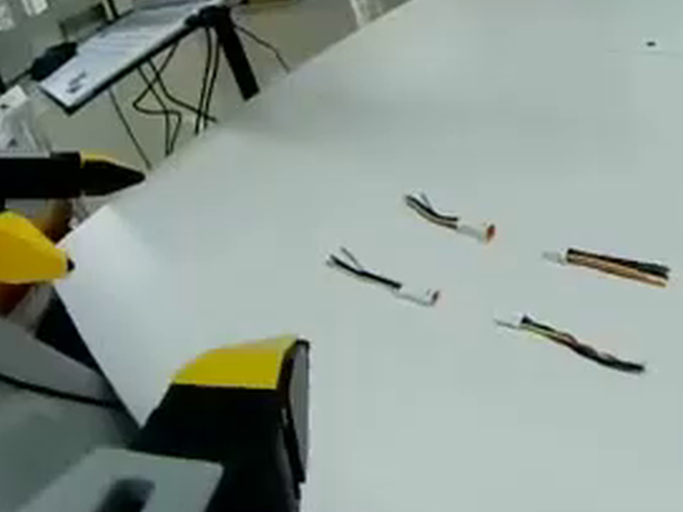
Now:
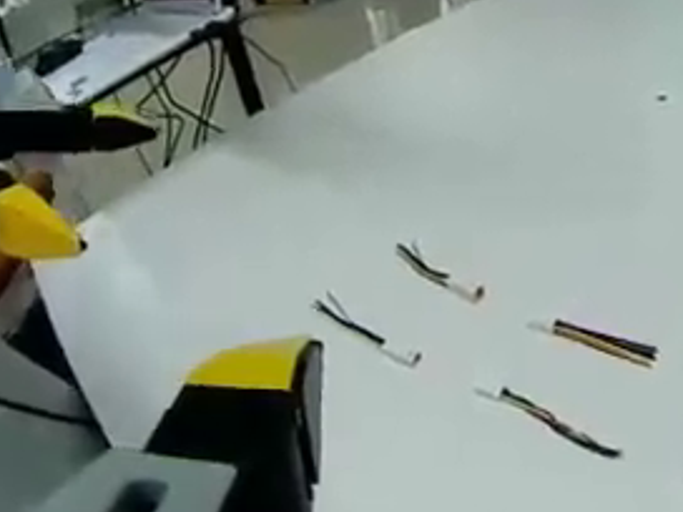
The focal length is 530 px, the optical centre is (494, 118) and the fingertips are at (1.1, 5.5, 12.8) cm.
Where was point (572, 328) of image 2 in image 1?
[585, 255]
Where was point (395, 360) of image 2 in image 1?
[412, 300]
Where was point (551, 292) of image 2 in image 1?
[559, 224]
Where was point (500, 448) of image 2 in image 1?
[518, 372]
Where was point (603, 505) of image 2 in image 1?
[630, 419]
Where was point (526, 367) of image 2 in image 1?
[542, 295]
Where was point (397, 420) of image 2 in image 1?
[414, 355]
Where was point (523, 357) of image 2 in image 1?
[539, 286]
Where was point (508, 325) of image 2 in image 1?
[522, 257]
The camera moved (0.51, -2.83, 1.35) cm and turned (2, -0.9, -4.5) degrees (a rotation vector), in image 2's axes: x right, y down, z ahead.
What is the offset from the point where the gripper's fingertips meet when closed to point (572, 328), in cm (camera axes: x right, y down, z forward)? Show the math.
Same point in image 1: (585, 255)
Lens distortion: too large to triangulate
Depth by eye ~ 32.0 cm
Right of the camera ~ 5.0 cm
Down from the camera ~ 13.5 cm
From the fingertips = (right, down, depth) - fingertips = (5.0, 13.5, 32.0) - (1.1, 5.5, 12.8) = (3.9, 8.0, 19.2) cm
If I closed now, would that point be between the fingertips? no
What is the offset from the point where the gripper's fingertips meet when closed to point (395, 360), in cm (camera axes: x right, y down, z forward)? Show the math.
Same point in image 1: (412, 300)
Lens distortion: too large to triangulate
Depth by eye ~ 31.2 cm
Right of the camera ~ -6.4 cm
Down from the camera ~ 15.6 cm
From the fingertips = (right, down, depth) - fingertips = (-6.4, 15.6, 31.2) - (1.1, 5.5, 12.8) = (-7.5, 10.1, 18.4) cm
If I closed now, would that point be between the fingertips? no
